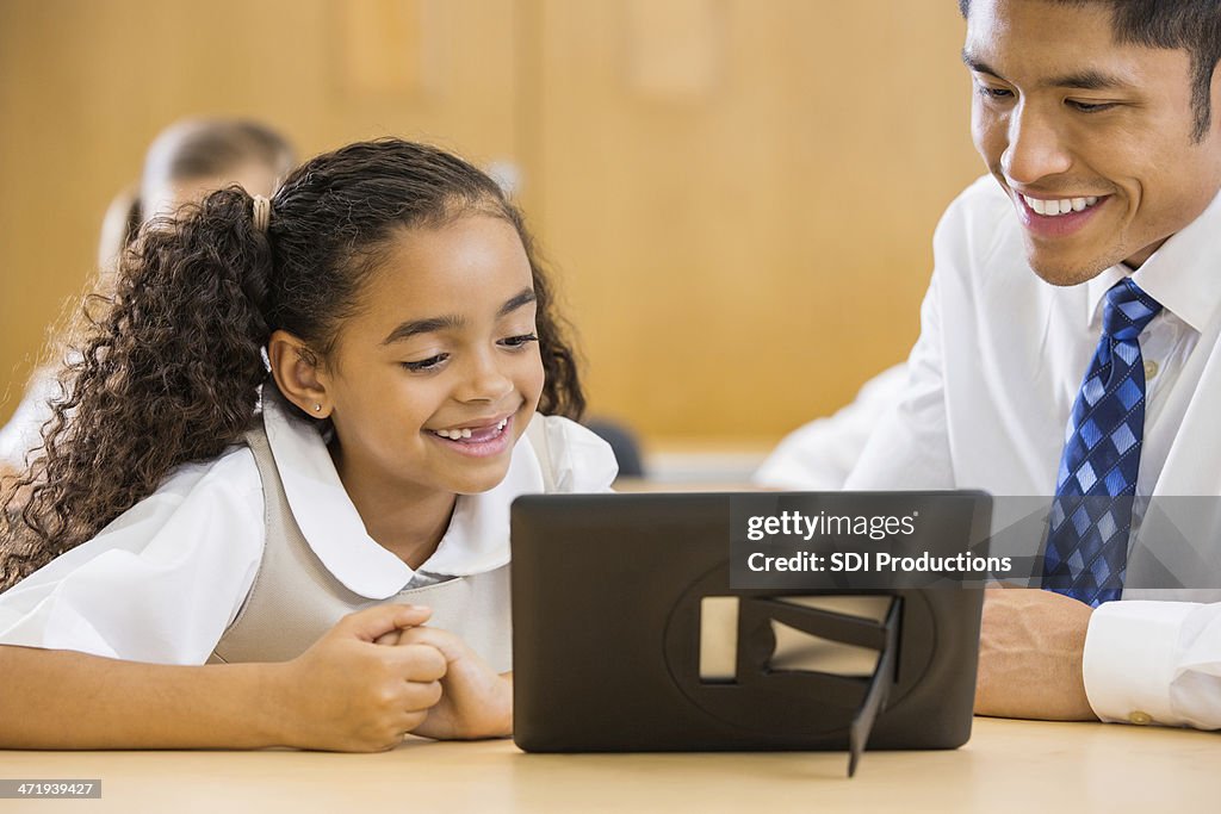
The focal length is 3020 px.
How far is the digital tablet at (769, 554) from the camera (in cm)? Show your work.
Edges: (513, 634), (980, 634)
Actual size: about 22.8 cm
Size in the image = 980 - 513 = 467 px
Distance from the camera = focal length * actual size / size in the image = 3020 * 22.8 / 467 = 147.4 cm
